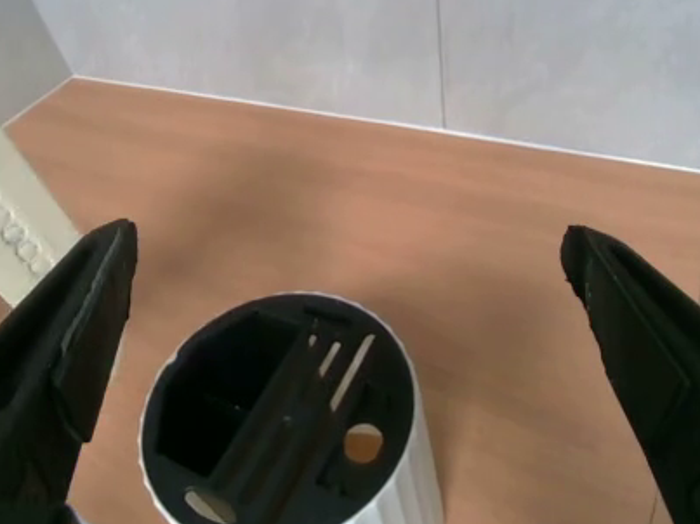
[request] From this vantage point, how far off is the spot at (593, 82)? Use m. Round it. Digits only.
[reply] 0.63
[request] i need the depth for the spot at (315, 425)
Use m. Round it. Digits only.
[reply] 0.28
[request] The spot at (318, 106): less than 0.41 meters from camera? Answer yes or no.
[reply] no
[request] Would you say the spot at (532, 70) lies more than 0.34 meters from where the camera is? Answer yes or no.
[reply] yes
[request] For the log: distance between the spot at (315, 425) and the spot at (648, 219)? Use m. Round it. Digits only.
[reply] 0.47
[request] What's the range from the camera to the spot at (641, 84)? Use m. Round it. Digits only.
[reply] 0.61
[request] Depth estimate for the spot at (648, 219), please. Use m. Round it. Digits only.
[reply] 0.60
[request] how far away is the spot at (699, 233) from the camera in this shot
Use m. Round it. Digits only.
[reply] 0.58
